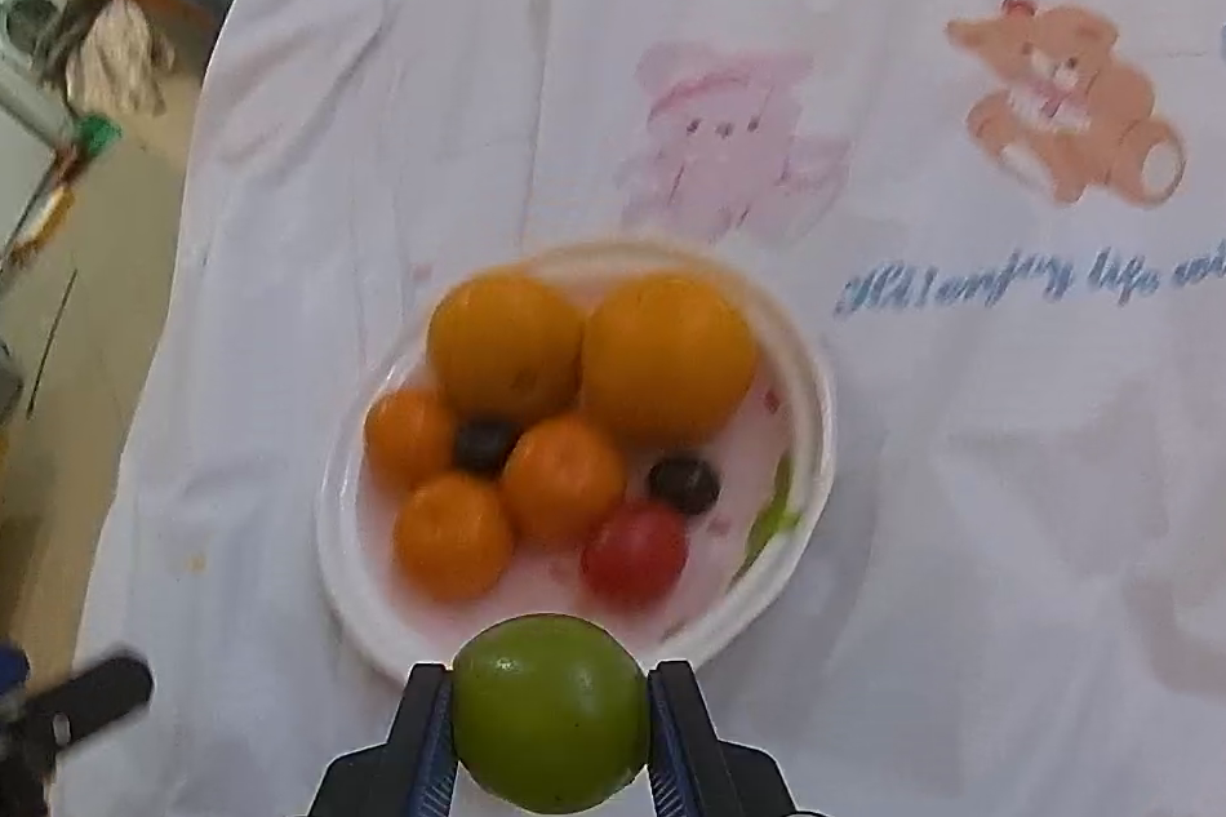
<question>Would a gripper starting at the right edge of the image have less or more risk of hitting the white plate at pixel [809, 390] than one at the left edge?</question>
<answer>More</answer>
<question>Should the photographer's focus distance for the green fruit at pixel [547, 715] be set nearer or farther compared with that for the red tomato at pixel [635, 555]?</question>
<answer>Nearer</answer>
